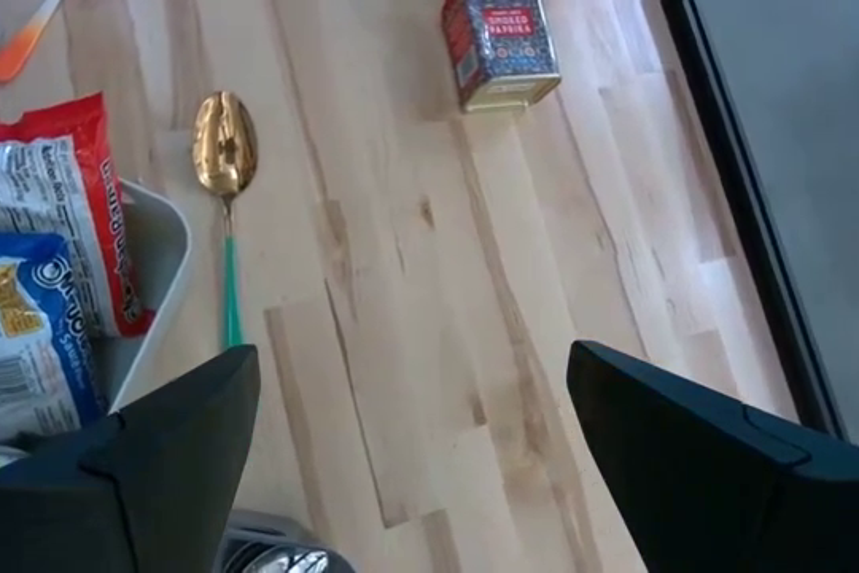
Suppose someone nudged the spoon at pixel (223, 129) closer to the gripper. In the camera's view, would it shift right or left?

Right.

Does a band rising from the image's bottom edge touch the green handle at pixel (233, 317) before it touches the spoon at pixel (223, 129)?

Yes.

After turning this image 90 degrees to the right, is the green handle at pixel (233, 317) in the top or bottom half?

Top.

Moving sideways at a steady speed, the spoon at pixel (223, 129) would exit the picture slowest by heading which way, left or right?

Right.

